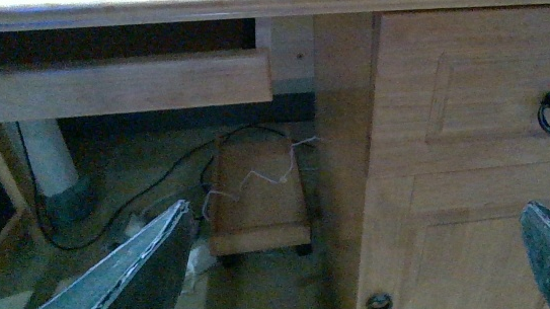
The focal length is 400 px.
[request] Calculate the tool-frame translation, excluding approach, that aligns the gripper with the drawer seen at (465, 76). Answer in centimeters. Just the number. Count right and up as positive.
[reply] +13.6, -8.9
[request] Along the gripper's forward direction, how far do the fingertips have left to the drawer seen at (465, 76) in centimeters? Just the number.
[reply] 29.9
